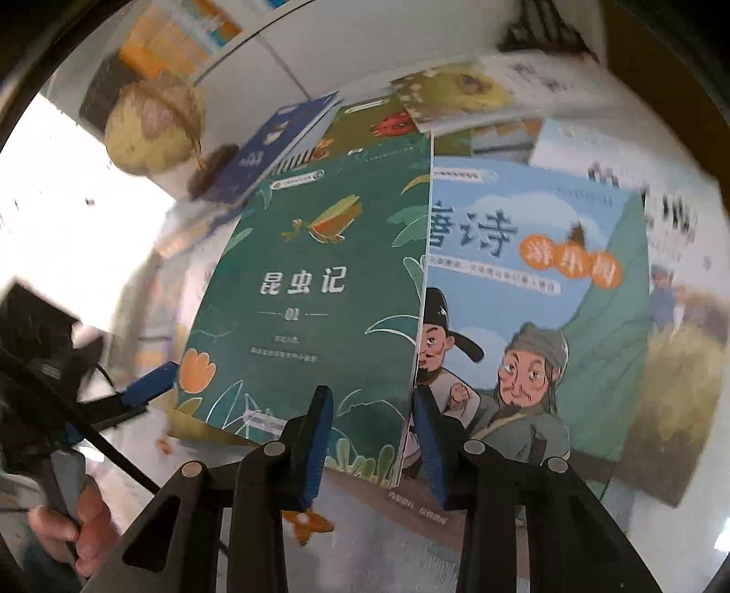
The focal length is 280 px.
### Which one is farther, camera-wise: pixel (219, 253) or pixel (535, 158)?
Pixel (219, 253)

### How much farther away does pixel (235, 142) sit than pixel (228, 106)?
8.0cm

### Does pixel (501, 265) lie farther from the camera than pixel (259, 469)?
Yep

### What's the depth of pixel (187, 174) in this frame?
50.7cm

